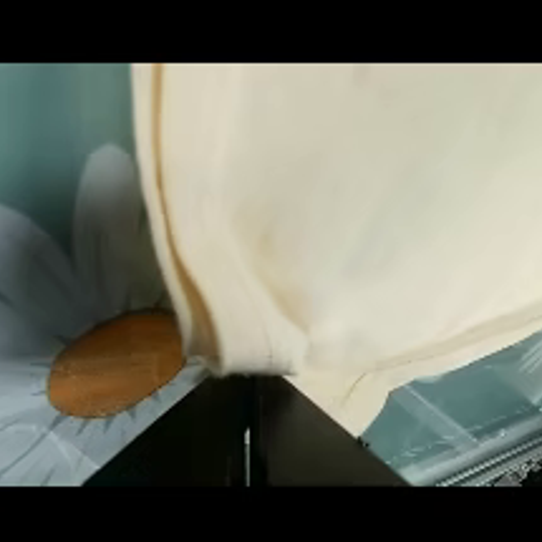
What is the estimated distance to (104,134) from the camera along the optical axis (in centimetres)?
9.6

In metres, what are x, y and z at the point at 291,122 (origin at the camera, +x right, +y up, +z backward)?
(0.004, 0.028, -0.114)

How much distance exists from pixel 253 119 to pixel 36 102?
38 mm

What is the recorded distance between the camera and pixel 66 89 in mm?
89

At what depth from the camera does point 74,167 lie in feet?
0.320

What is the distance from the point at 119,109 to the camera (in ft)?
0.311

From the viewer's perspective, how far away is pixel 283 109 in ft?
0.364

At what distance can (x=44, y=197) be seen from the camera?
9.8 centimetres

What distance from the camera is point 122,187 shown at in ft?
0.341

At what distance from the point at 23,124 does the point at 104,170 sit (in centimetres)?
1.5

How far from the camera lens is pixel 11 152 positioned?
0.299 feet

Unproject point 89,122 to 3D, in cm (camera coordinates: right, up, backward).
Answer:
(-2.8, 2.3, -9.4)

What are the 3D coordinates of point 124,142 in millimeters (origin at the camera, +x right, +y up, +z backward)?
(-24, 21, -99)

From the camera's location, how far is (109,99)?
9.3 centimetres

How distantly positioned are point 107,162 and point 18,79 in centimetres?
1.9
